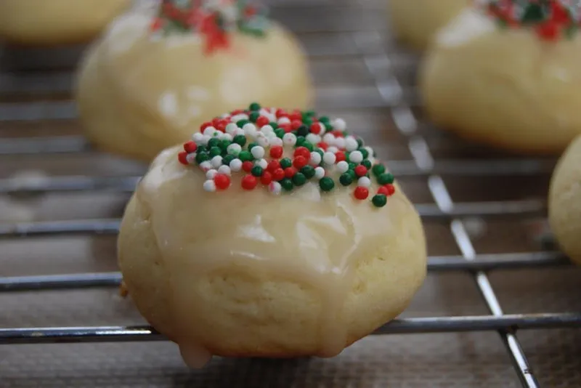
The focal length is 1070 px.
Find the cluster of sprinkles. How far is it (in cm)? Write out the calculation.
Position in the image: (285, 154)
Opposite edges: (184, 144), (393, 176)
Size in the image = sqrt((393 - 184)^2 + (176 - 144)^2) = 211 px
Physical size ≈ 3.1 cm
Depth = focal length * physical size / size in the image = 1070 * 3.1 / 211 = 15.7 cm
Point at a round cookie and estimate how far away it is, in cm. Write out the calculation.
Position in the image: (270, 239)
Opposite edges: (118, 245), (423, 232)
Size in the image = sqrt((423 - 118)^2 + (245 - 232)^2) = 305 px
Physical size ≈ 4.3 cm
Depth = focal length * physical size / size in the image = 1070 * 4.3 / 305 = 15.1 cm
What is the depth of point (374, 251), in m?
0.15
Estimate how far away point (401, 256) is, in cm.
15.6
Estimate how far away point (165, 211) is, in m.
0.15
